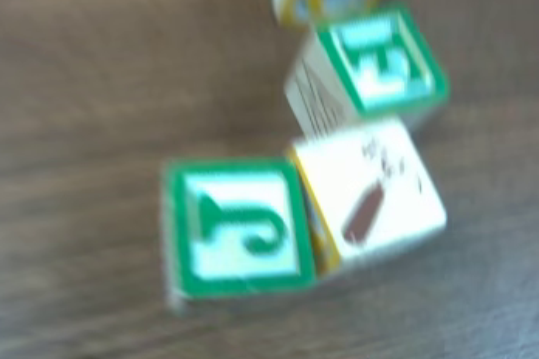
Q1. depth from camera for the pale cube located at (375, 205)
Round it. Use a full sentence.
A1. Relative to the camera, the pale cube located at (375, 205) sits at a depth of 12 cm.

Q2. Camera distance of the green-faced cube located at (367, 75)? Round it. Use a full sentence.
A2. Measured from the camera, the green-faced cube located at (367, 75) is 13 cm away.

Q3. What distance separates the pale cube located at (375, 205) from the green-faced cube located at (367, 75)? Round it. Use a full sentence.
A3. The Euclidean distance from the pale cube located at (375, 205) to the green-faced cube located at (367, 75) measures 4 cm.

